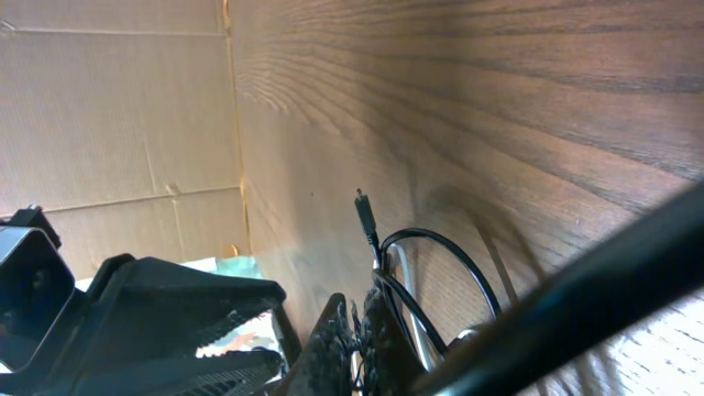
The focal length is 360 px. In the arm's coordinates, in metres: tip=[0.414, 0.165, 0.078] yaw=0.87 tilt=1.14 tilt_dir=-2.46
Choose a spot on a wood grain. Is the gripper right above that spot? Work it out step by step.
Wood grain: pixel (504, 113)
Going straight down, the gripper lands at: (565, 266)
Gap right in the image ≈ -0.035 m
Gap up in the image ≈ 0.053 m
Image right, in the arm's axes = (cos(yaw), sin(yaw)) = (cos(0.87), sin(0.87)) = (0.645, 0.764)
Image up, in the arm's axes = (-sin(yaw), cos(yaw)) = (-0.764, 0.645)
Move = gap right × image right + gap up × image up = -0.035 × (0.645, 0.764) + 0.053 × (-0.764, 0.645) = (-0.063, 0.007) m
New position = tip + move = (0.414, 0.165) + (-0.063, 0.007) = (0.351, 0.172) m
Length of the move = √((-0.063)² + 0.007²) = 0.063 m
Lined up (within 0.02 m)? 0.063 ≥ 0.02, so no
